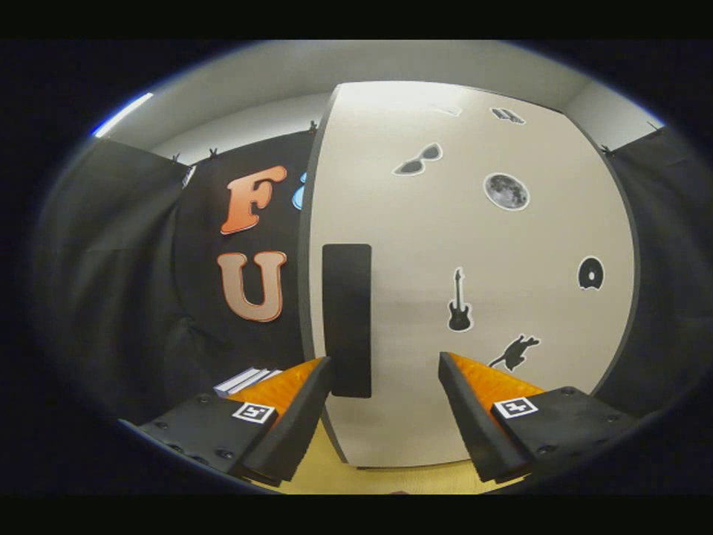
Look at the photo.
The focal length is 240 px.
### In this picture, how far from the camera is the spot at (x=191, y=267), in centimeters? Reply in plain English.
Seen from the camera, the spot at (x=191, y=267) lies at a depth of 91.7 centimeters.

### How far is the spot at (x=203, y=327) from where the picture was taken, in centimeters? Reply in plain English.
Measured from the camera, the spot at (x=203, y=327) is 85.2 centimeters away.

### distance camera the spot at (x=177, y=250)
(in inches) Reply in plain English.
The distance from the camera to the spot at (x=177, y=250) is 37.7 inches.

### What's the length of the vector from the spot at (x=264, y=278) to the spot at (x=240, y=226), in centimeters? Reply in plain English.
The direct distance between the spot at (x=264, y=278) and the spot at (x=240, y=226) works out to 28.5 centimeters.

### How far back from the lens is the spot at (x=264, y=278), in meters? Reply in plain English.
Seen from the camera, the spot at (x=264, y=278) lies at a depth of 0.825 meters.

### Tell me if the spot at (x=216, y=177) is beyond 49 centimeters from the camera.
Yes

